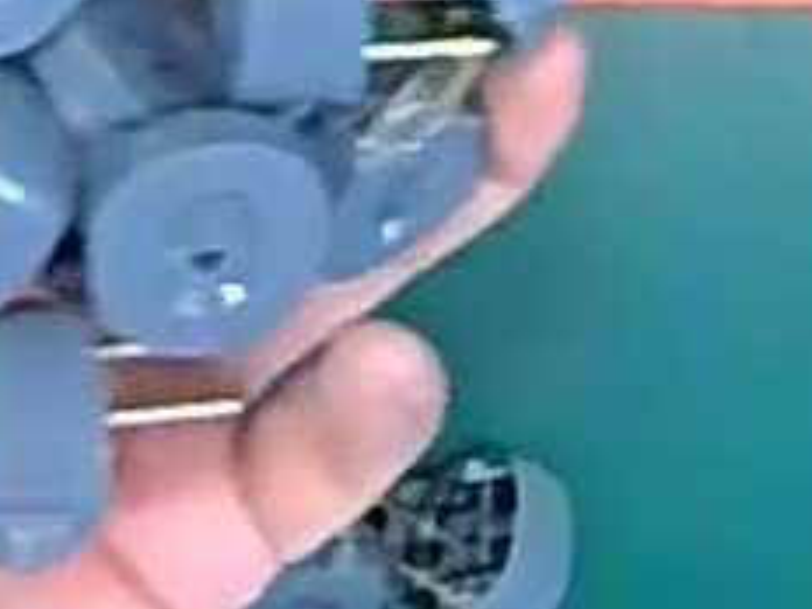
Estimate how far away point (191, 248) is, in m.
0.263
